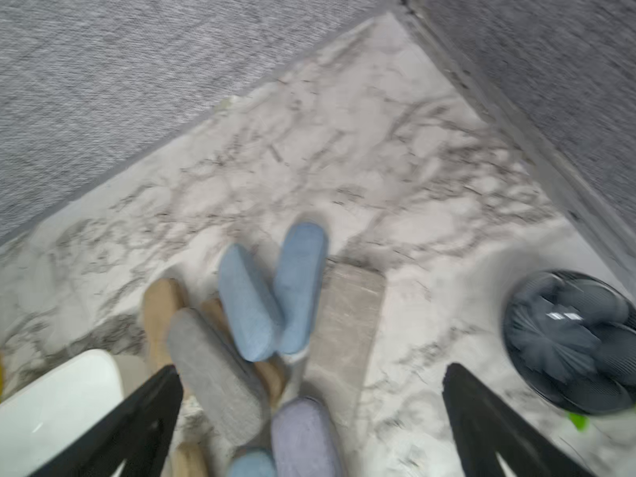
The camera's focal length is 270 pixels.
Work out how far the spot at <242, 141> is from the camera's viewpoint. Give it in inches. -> Approximately 18.7in.
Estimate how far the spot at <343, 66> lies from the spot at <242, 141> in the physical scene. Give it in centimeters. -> Roughly 21.8cm in a straight line.
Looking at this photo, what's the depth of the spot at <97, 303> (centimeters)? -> Its depth is about 44.9cm.
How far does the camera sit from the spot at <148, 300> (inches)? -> I'd estimate 15.0in.
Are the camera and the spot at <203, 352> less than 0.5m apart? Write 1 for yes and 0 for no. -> 1
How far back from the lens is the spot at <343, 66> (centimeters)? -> About 46.8cm from the camera.
